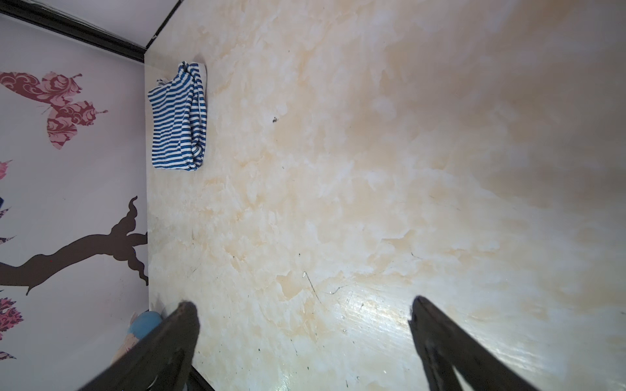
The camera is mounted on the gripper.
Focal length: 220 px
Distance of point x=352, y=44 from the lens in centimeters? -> Around 21.2 centimetres
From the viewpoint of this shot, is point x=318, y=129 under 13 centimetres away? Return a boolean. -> False
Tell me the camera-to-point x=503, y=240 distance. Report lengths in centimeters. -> Around 14.3 centimetres
